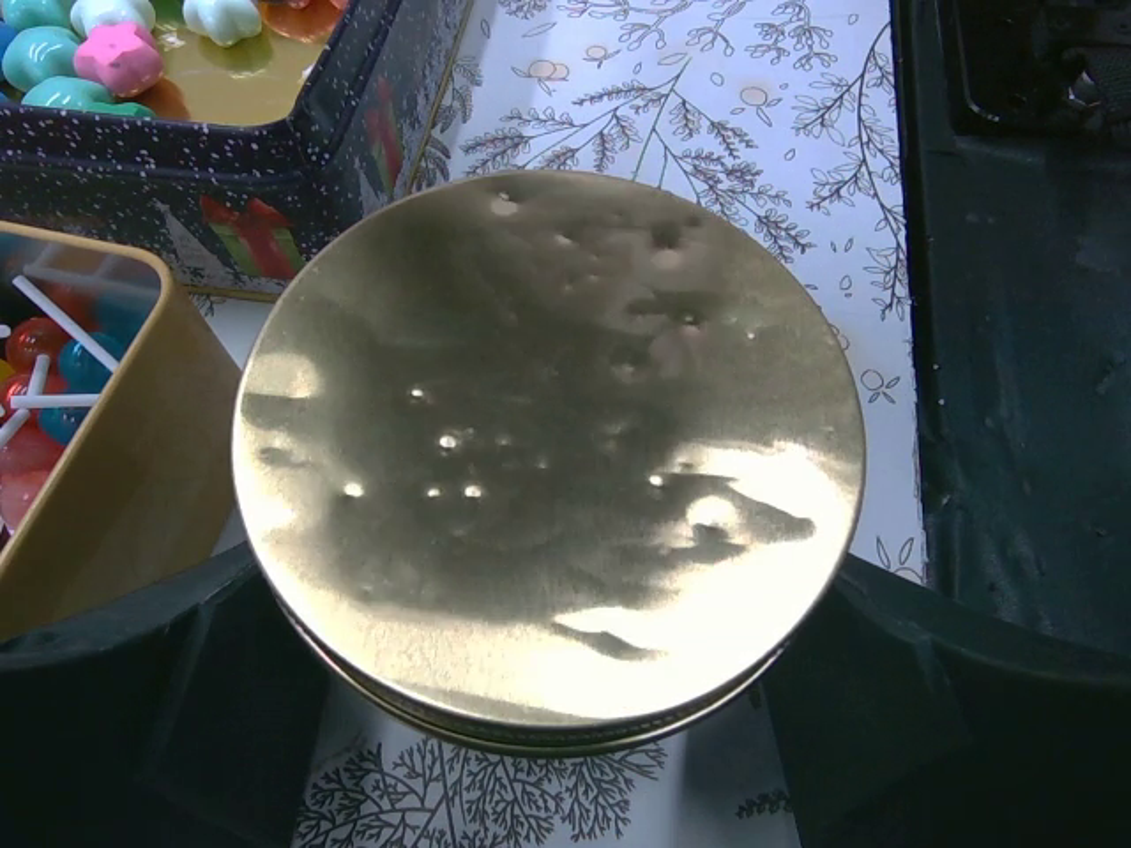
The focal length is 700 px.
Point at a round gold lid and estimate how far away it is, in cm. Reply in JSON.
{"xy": [552, 428], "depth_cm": 8.7}
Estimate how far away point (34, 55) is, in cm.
20.5
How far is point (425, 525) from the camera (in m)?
0.08
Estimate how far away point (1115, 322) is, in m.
0.18
